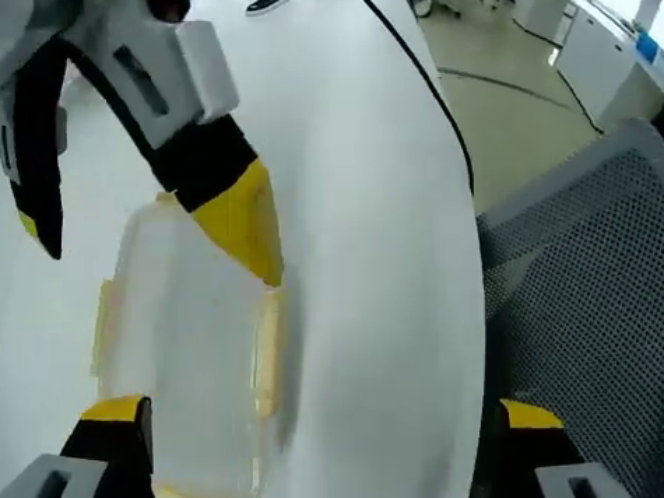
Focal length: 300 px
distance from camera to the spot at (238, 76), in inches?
Estimated at 13.0 in.
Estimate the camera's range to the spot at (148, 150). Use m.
I'd say 0.077 m.
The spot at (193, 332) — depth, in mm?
Maybe 205 mm.
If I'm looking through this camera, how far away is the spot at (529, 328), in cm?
Looks like 19.7 cm.
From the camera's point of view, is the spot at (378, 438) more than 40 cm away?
no
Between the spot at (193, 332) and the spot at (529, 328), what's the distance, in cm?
26.8 cm or so.
